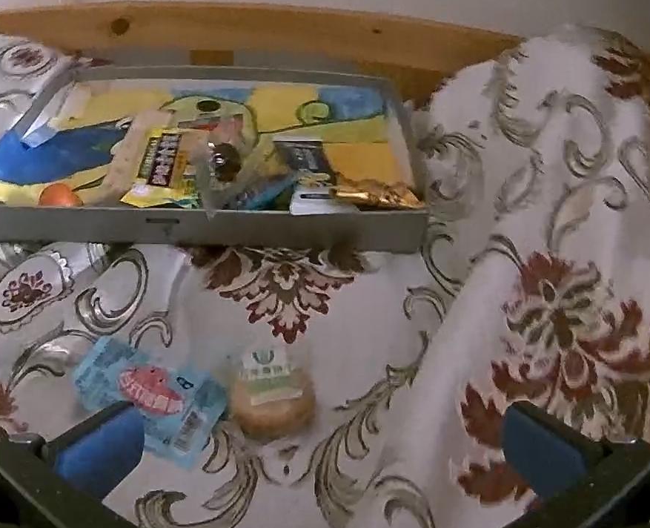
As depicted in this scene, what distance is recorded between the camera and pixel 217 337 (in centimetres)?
35.3

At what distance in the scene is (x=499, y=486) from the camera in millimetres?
250

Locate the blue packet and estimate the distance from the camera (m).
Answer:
[150, 392], 0.311 m

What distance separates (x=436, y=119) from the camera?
501mm

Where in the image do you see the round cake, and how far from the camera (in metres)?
(273,392), 0.307 metres

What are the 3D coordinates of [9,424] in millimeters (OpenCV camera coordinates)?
(-192, 97, 289)

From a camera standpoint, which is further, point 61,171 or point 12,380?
point 61,171

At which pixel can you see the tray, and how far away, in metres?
(199,229), 0.378 metres

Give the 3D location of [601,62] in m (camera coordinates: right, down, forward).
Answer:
(0.235, -0.172, 0.409)

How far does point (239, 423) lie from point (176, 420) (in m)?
0.04

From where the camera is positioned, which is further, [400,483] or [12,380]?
[12,380]

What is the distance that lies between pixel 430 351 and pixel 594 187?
0.17 metres

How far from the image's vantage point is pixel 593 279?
0.30 meters

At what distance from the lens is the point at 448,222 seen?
42.2 centimetres

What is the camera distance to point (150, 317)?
351 millimetres

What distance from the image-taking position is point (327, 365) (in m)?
0.34

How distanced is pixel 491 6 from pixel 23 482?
685mm

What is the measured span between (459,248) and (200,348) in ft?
0.65

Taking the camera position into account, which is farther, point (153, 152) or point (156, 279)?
point (153, 152)

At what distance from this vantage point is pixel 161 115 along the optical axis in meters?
0.47
